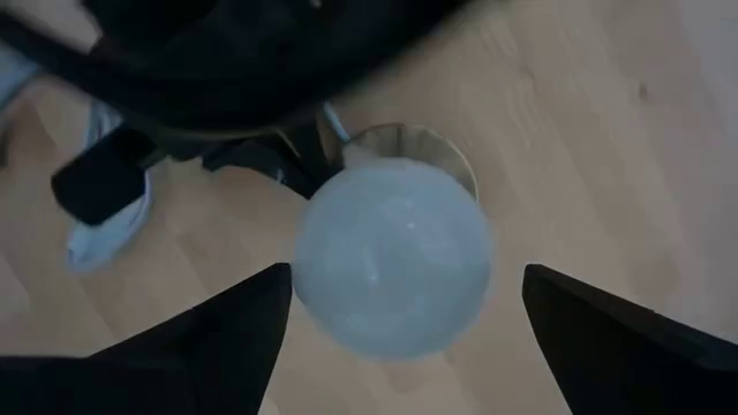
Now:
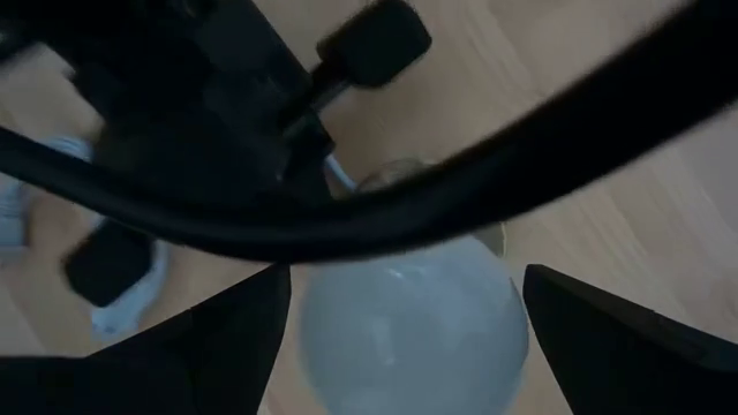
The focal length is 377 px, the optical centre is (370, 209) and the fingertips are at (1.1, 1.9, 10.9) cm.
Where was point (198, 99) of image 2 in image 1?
[202, 16]
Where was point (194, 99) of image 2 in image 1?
[198, 17]
